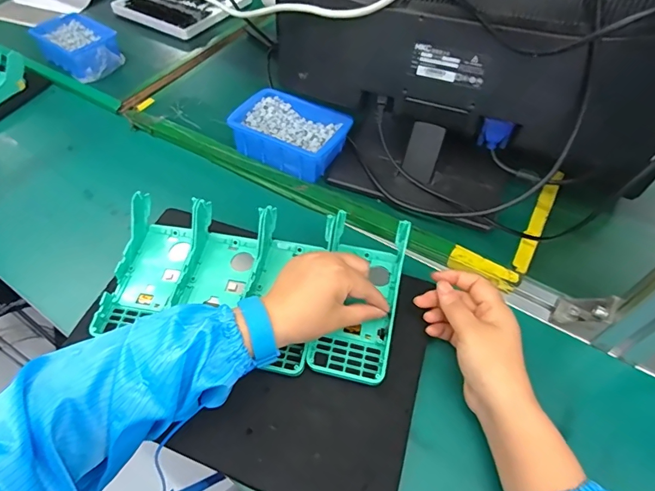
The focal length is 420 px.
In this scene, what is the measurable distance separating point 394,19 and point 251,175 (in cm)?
25.0

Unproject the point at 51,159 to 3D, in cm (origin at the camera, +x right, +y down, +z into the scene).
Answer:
(-48.5, -15.2, 69.1)

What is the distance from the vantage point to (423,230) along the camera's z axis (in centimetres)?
51.2

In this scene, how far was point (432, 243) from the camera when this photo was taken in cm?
49.8

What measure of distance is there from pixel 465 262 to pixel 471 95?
0.180m

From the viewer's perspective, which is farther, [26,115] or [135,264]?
[26,115]

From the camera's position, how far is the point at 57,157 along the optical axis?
2.288ft

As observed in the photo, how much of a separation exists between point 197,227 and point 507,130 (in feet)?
1.189

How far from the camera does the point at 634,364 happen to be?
430 mm

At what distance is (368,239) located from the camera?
0.488m

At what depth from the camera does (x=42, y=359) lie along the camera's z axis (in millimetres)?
344

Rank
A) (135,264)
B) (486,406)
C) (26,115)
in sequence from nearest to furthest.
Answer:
(486,406) < (135,264) < (26,115)

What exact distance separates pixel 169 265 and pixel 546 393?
41.0 cm

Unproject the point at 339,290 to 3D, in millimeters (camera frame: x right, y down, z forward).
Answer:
(9, 40, 369)

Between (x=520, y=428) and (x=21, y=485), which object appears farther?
(x=520, y=428)

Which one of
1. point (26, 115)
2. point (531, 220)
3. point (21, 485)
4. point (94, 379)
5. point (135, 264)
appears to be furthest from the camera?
point (26, 115)

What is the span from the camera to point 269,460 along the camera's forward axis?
353 millimetres

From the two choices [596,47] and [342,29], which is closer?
[596,47]

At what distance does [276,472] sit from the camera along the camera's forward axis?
1.142 feet

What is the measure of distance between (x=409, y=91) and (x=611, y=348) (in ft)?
1.094

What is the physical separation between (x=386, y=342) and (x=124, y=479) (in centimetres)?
90.3

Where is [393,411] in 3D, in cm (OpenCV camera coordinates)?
(5.8, 14.9, 38.5)

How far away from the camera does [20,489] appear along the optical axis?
0.259 meters
